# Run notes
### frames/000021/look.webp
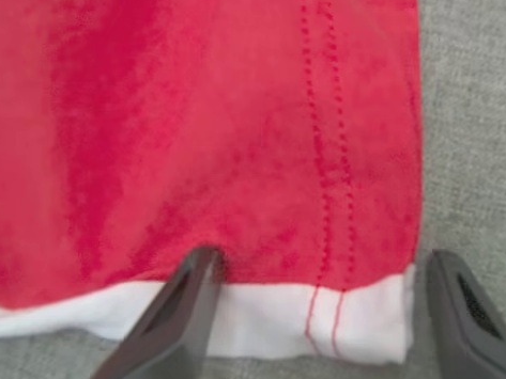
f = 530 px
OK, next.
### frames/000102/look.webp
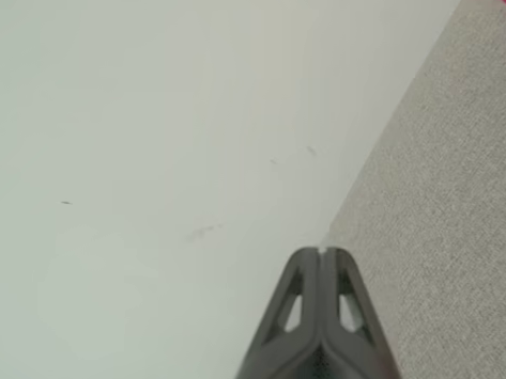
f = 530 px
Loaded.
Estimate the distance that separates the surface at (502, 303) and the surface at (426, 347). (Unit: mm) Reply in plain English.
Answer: The distance is about 53 mm.
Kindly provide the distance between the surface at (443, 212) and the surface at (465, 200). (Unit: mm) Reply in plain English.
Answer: It comes to 18 mm.
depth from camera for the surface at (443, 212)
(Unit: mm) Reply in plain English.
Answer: Depth: 277 mm.
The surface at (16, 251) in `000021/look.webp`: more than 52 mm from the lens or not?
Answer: Yep.
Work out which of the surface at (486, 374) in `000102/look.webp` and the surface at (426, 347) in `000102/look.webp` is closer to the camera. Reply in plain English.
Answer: The surface at (486, 374) in `000102/look.webp` is nearer.
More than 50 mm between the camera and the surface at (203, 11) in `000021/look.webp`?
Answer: Yep.
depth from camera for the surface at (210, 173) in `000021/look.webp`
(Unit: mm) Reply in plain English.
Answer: It's about 99 mm away.
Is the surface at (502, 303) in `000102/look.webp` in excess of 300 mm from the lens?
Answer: Nope.
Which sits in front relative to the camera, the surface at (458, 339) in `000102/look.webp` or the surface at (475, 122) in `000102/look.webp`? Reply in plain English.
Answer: It's the surface at (458, 339) in `000102/look.webp`.
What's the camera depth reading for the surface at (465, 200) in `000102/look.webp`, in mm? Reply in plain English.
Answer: It's roughly 262 mm from the lens.
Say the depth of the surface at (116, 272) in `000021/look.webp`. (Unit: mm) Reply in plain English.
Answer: Around 106 mm.
